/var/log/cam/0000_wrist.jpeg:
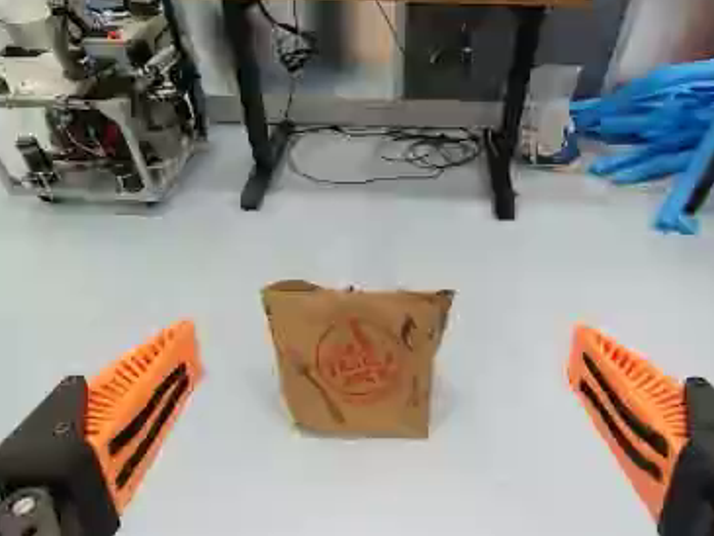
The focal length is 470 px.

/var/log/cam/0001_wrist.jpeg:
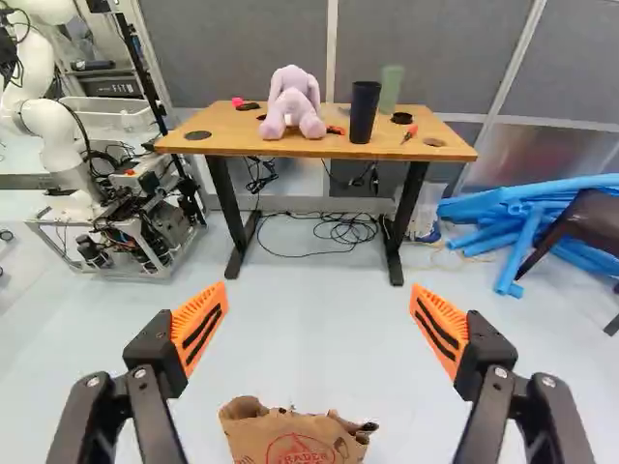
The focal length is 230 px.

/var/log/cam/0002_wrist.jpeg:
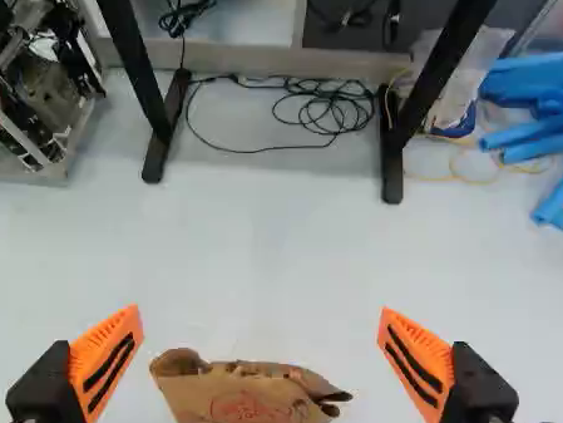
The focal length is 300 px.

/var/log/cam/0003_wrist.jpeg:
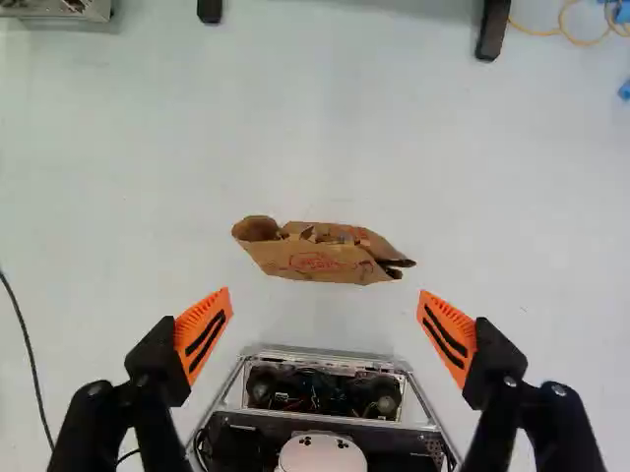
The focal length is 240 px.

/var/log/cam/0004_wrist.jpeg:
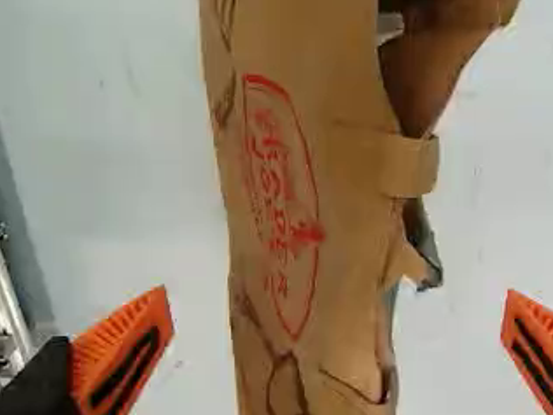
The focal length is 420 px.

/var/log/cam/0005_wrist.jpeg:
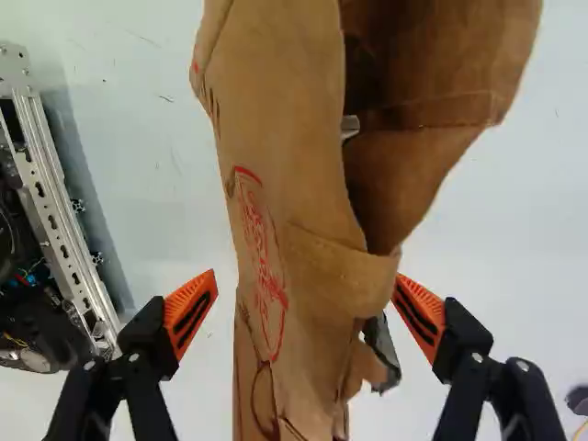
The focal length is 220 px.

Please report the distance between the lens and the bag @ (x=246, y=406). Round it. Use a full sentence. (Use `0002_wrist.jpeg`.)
The bag @ (x=246, y=406) appears at a camera distance of 0.6 m.
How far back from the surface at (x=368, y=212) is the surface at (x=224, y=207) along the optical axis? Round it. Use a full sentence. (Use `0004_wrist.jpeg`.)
With the surface at (x=368, y=212) set to zero depth, the surface at (x=224, y=207) sits at 0.3 m.
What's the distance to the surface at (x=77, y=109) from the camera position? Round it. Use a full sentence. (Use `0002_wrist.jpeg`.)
The depth of the surface at (x=77, y=109) is 1.1 m.
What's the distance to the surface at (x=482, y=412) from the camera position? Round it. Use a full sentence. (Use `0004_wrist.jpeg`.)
From where the picture was taken, the surface at (x=482, y=412) is about 0.5 m away.
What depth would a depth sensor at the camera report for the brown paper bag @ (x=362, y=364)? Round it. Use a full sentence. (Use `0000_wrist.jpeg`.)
The estimated depth of the brown paper bag @ (x=362, y=364) from the camera is 0.9 m.
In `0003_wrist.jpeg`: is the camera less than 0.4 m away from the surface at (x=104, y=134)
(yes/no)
no
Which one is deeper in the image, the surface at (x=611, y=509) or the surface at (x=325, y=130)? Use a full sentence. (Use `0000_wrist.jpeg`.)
Between the surface at (x=611, y=509) and the surface at (x=325, y=130), the one that lies farther from the camera is the surface at (x=325, y=130).
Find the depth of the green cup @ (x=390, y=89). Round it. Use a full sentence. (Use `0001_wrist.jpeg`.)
The range from the camera to the green cup @ (x=390, y=89) is 1.0 m.
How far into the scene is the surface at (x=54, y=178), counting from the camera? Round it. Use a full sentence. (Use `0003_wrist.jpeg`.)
The surface at (x=54, y=178) appears at a camera distance of 0.8 m.
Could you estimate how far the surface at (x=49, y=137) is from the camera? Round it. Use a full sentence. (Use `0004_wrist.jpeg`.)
The surface at (x=49, y=137) has a depth from the camera of 0.5 m.
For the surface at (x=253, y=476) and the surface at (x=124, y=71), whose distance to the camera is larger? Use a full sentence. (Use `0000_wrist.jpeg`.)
Comparing the surface at (x=124, y=71) and the surface at (x=253, y=476), the more distant object is the surface at (x=124, y=71).
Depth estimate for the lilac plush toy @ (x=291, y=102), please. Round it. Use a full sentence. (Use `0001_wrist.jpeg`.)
In camera coordinates, the lilac plush toy @ (x=291, y=102) has a depth of 0.7 m.
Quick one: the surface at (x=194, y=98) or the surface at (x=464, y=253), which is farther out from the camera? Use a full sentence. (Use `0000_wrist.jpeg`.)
Of the surface at (x=464, y=253) and the surface at (x=194, y=98), the one with the larger depth is the surface at (x=194, y=98).
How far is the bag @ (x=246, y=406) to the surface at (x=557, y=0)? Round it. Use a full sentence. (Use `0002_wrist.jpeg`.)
The vector from the bag @ (x=246, y=406) to the surface at (x=557, y=0) has a length of 1.5 m.
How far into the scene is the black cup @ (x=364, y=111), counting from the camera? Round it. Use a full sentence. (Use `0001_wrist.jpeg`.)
Along the camera's viewing axis, the black cup @ (x=364, y=111) is 0.7 m out.
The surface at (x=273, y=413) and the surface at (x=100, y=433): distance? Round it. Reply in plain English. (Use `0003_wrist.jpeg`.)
Straight-line distance, the surface at (x=273, y=413) to the surface at (x=100, y=433): 0.5 m.
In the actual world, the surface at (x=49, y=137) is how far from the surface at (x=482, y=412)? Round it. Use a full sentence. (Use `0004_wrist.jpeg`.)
Taking depth into account, the surface at (x=49, y=137) and the surface at (x=482, y=412) are 0.6 m apart.
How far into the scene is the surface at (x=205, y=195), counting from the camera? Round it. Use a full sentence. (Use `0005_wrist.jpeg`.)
The z-distance from the camera to the surface at (x=205, y=195) is 0.4 m.
